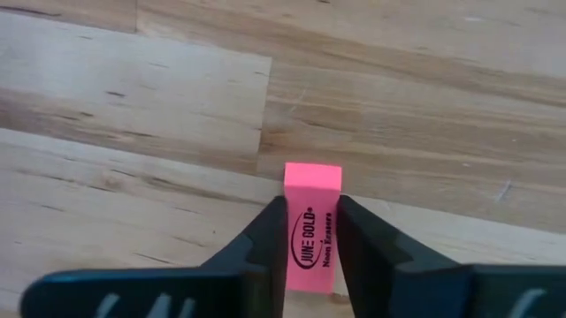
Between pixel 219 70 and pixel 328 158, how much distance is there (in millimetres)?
46

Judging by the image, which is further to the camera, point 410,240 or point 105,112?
point 105,112

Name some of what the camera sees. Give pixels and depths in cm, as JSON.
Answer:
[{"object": "pink eraser", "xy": [311, 220], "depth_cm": 9.8}]

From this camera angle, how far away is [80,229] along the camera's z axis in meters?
0.108

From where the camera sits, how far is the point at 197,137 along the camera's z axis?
0.320ft

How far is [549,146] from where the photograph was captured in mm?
94

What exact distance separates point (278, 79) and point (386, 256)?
0.061 m

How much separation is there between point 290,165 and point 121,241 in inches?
2.81

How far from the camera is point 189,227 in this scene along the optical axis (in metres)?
0.106

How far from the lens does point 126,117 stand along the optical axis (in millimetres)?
97

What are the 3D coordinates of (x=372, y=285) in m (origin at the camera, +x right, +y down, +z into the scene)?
(0.021, 0.031, 0.070)

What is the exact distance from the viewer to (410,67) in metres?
0.090

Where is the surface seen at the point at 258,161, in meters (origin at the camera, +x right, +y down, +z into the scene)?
(-0.010, 0.000, 0.099)

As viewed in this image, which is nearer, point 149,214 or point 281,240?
point 281,240

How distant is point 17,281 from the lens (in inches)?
4.50

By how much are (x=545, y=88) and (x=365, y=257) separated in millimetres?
79

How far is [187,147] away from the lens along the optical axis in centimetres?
9.8
